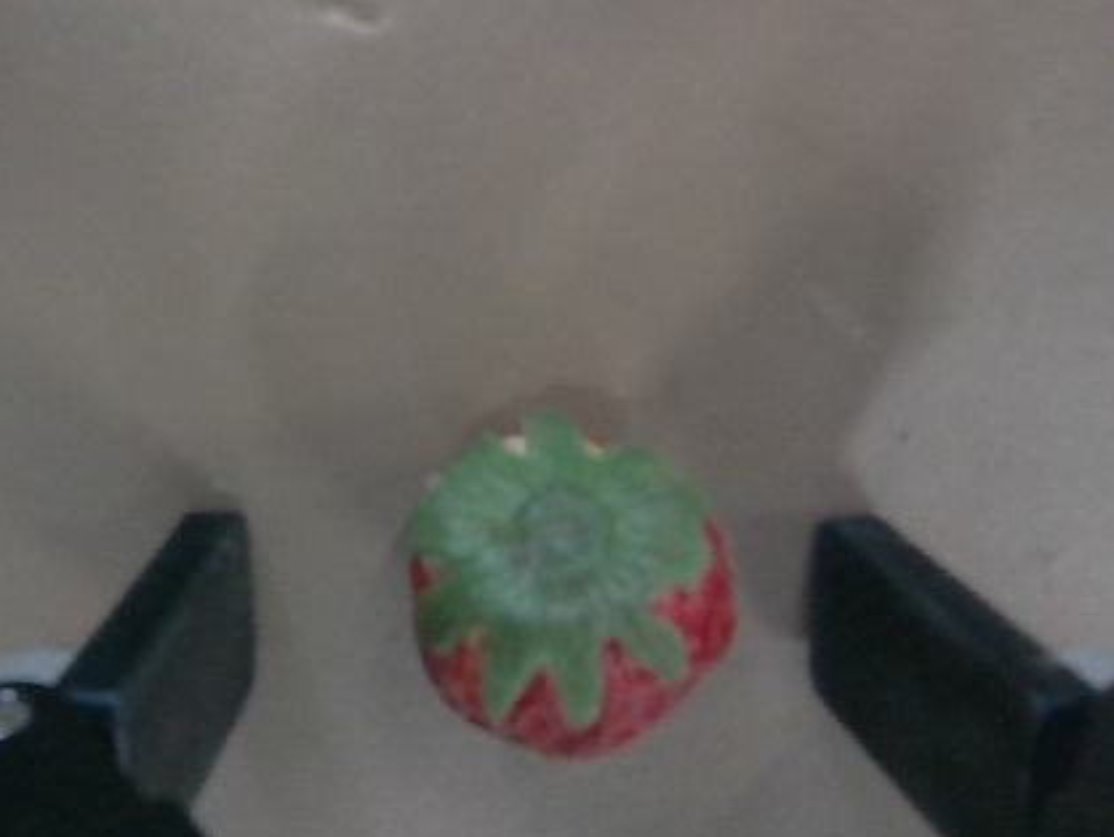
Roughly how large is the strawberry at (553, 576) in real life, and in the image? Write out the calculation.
Real span ~ 3.3 cm
Edge pixels: (447, 469), (678, 701)
Span in pixels = sqrt((678 - 447)**2 + (701 - 469)**2) = 327 px
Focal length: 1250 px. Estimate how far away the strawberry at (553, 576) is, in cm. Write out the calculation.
Depth = focal length * real span / span in pixels = 1250 * 3.3 / 327 = 12.6 cm
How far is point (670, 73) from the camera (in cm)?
11.9
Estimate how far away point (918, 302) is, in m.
0.13
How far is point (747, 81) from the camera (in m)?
0.12
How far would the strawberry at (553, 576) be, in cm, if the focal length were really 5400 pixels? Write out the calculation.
Depth = focal length * real span / span in pixels = 5400 * 3.3 / 327 = 54.5 cm
